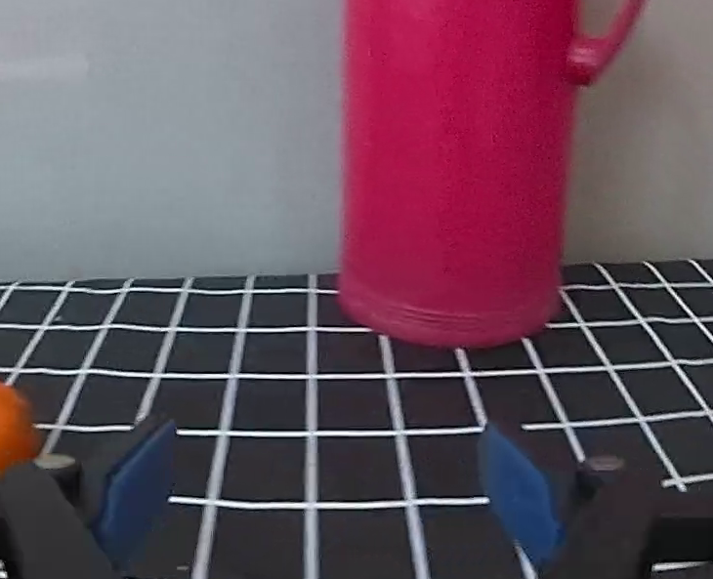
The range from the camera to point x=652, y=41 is 44.9 centimeters.
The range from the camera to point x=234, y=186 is 47.0 centimeters.
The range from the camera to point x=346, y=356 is 38.1 centimeters.
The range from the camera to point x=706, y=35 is 45.0 centimeters.
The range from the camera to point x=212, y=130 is 45.3 centimeters.
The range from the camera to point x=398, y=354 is 38.2 centimeters.
